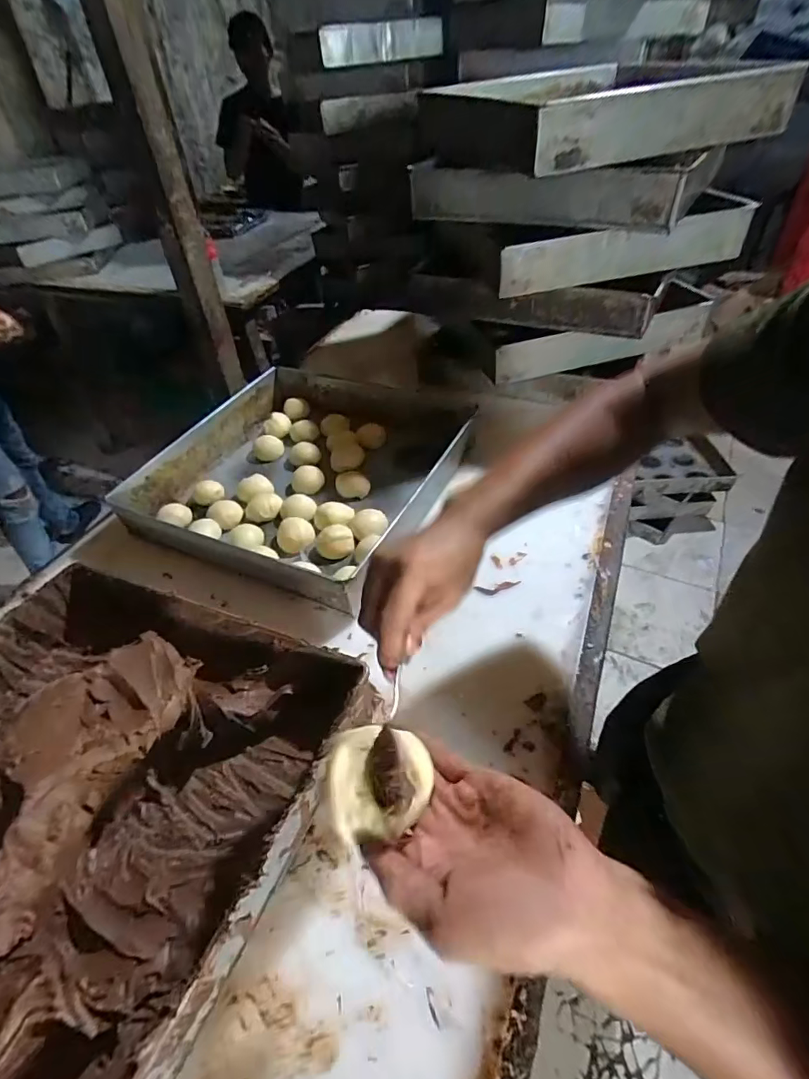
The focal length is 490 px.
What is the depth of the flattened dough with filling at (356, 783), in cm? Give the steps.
Opposite edges: (382, 726), (382, 842)
True span ≈ 6.3 cm
Span in the image = 842 - 726 = 116 px
Distance = focal length · true span / span in the image = 490 · 6.3 / 116 = 26.6 cm
